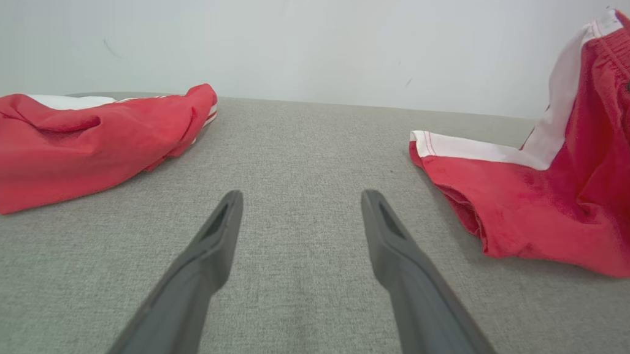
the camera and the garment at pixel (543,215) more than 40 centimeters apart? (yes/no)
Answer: No
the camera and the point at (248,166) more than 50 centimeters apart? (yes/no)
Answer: No
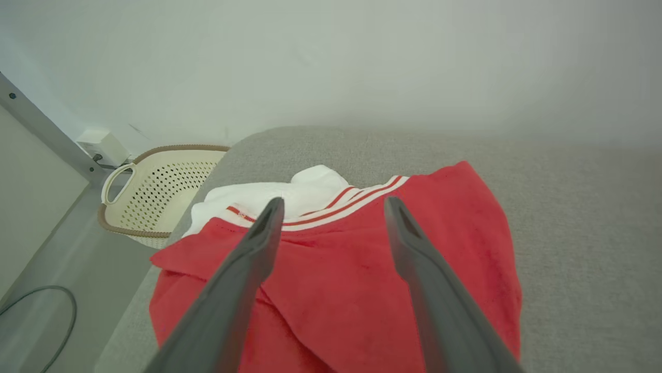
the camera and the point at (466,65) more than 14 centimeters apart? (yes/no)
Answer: Yes
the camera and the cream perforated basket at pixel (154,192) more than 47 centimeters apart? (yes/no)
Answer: Yes
